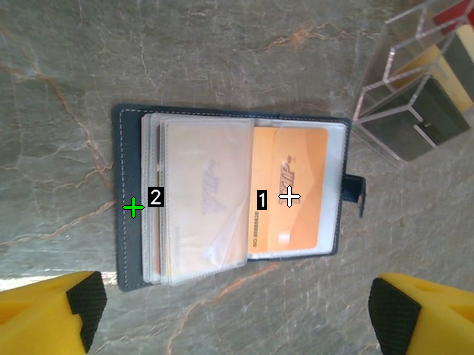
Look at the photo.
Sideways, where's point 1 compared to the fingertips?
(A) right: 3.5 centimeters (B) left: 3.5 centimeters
A
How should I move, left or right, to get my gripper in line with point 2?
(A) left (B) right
A
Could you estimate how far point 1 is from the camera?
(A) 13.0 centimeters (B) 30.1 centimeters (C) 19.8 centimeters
C
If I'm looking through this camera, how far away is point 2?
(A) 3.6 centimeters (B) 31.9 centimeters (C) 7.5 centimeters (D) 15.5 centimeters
D
